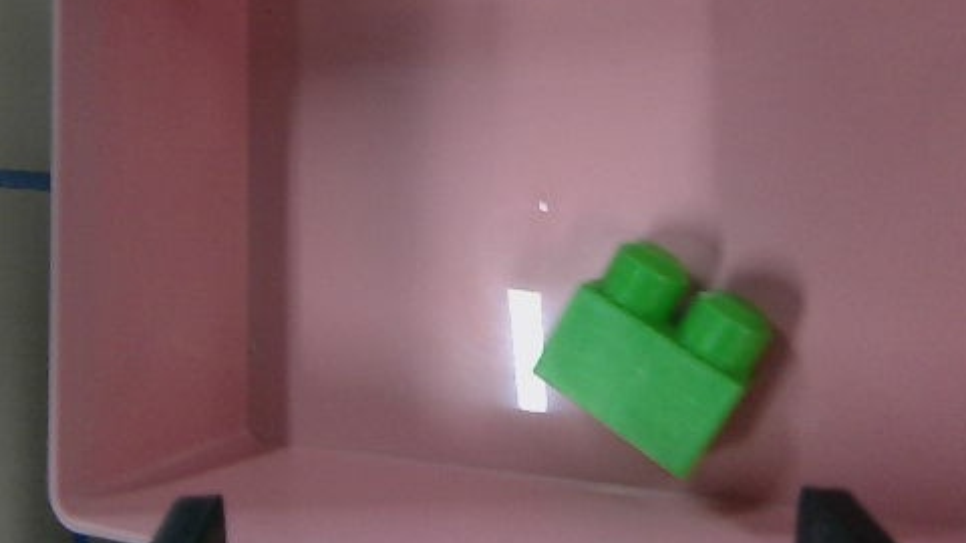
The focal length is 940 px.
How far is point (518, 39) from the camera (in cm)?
37.3
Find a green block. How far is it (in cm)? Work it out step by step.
Position in the image: (659, 379)
Edges: (573, 297), (736, 406)
Size in the image = √((736 - 573)² + (406 - 297)²) = 196 px
Actual size ≈ 6.3 cm
Distance = focal length × actual size / size in the image = 940 × 6.3 / 196 = 30.2 cm
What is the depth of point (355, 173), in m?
0.409
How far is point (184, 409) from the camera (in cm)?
39.8
